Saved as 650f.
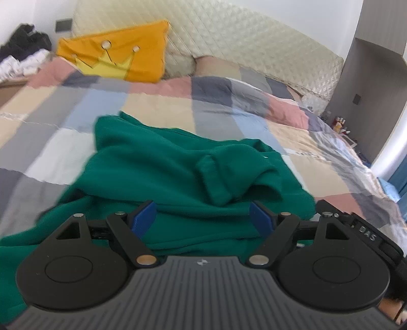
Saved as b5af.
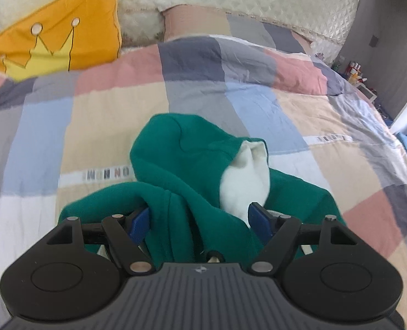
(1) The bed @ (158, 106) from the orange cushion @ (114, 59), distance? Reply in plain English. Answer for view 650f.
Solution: My estimate is 41.4 cm.
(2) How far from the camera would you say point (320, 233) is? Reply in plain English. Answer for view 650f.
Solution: Estimated at 7.2 cm.
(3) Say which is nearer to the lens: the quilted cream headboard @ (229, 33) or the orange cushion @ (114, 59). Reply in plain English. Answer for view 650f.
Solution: It's the orange cushion.
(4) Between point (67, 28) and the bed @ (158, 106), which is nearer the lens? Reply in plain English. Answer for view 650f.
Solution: The bed @ (158, 106), I think.
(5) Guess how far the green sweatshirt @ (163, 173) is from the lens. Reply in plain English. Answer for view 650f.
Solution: Around 30.6 cm.
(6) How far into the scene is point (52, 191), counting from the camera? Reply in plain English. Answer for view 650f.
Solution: I'd estimate 28.5 cm.
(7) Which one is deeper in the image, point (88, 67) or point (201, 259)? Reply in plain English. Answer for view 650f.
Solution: Point (88, 67) is the farther one.
